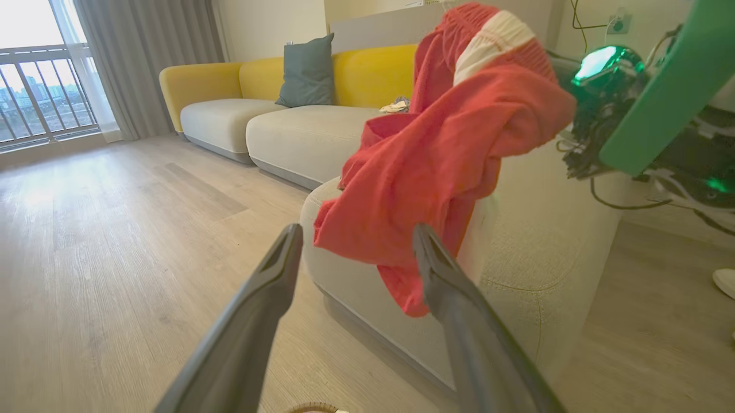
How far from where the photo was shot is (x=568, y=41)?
1.366 meters

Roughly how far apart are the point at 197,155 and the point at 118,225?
3.553 feet

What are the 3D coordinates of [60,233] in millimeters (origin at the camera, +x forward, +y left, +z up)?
(1215, 1381, -158)

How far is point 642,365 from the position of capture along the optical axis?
1.900 ft

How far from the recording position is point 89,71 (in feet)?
8.126

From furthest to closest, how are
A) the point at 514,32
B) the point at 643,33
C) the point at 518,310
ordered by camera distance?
the point at 643,33 → the point at 518,310 → the point at 514,32

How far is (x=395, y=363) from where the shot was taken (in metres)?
0.618

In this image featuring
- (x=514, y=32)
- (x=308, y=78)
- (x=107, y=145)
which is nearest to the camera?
(x=514, y=32)

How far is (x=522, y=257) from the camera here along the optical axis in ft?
1.275

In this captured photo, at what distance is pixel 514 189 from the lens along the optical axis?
1.741ft

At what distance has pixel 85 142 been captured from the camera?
2.584 m

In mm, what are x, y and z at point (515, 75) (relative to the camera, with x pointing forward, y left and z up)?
(123, -67, 55)

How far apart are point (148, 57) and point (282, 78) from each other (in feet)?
5.706

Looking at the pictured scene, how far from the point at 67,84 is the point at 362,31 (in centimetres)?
280.8

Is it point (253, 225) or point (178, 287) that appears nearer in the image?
point (178, 287)

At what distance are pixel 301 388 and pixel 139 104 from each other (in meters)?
3.361

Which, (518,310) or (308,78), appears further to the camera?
(308,78)

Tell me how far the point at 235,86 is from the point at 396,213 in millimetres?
2919

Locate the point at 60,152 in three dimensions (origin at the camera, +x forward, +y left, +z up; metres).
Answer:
(2.467, 2.807, 0.421)

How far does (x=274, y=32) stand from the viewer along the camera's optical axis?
2526mm

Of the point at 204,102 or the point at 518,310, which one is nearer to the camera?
the point at 518,310

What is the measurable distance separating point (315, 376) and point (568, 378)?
21.10 inches

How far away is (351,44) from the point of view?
1972 millimetres
